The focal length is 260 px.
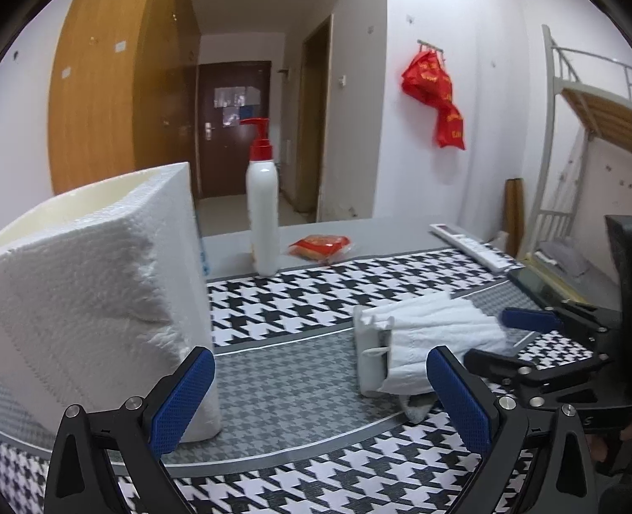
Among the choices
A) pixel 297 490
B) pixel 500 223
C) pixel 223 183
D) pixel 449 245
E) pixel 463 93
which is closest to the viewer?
pixel 297 490

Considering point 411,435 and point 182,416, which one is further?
point 411,435

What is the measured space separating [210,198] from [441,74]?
3383 mm

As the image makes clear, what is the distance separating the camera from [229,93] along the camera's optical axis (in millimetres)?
2921

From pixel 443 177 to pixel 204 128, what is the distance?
313.9 centimetres

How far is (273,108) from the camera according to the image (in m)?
3.225

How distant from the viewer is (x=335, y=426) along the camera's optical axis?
0.512ft

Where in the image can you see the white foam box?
(96,300)

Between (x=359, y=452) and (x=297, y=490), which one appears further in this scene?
(x=359, y=452)

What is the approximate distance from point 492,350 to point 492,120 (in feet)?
6.534

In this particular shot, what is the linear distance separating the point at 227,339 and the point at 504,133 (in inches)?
88.76

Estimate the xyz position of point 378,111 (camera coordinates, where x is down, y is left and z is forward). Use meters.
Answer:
(-0.791, -0.329, 1.199)

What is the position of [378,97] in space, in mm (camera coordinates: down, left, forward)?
(-865, -330, 1164)

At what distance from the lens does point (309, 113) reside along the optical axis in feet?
7.904

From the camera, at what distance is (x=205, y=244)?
0.415 metres

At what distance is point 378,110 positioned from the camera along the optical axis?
1.191 meters

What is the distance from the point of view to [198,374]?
8.7cm

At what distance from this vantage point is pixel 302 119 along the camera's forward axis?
242.7 centimetres
